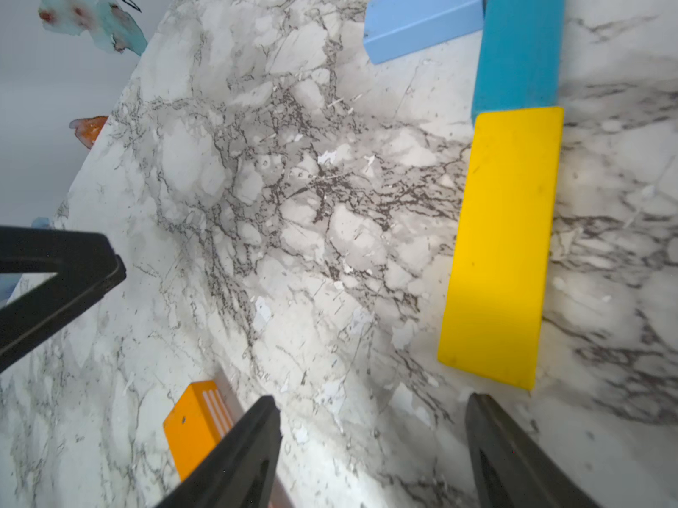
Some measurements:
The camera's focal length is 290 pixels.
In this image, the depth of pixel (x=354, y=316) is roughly 131 mm.
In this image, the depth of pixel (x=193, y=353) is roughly 182 mm.
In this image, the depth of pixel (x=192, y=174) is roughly 232 mm.
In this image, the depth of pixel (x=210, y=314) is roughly 182 mm.
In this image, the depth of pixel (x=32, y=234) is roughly 100 mm.
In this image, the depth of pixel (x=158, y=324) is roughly 207 mm.
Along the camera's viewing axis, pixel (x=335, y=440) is 122 mm out.
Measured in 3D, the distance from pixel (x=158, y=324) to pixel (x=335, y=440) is 151 mm.
